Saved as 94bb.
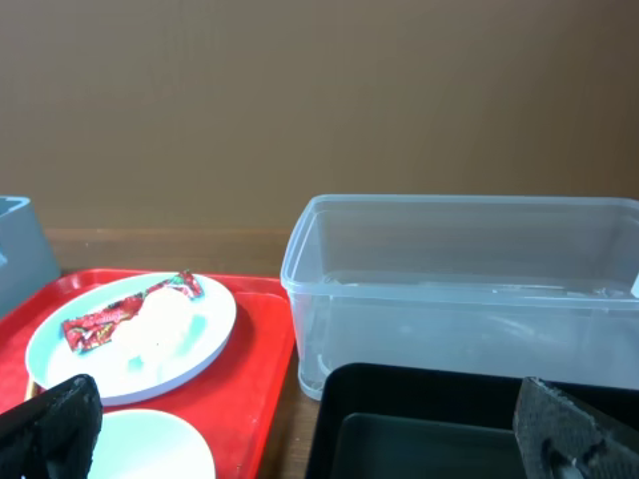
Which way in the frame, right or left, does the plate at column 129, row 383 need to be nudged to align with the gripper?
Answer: Right
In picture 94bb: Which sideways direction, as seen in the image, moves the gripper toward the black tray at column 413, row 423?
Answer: Right
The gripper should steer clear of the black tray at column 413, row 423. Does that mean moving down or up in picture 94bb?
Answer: Up
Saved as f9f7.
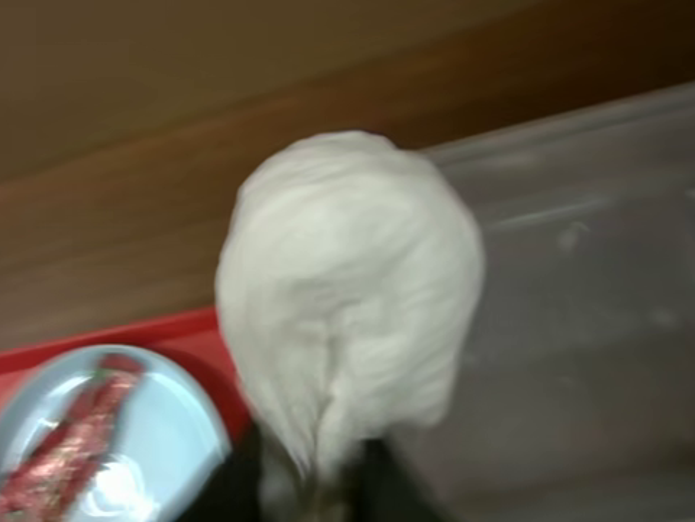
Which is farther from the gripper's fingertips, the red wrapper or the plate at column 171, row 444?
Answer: The red wrapper
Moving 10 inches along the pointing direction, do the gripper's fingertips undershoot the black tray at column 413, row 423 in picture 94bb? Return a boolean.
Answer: False
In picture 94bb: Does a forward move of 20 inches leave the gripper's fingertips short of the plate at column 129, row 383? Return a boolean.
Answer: False
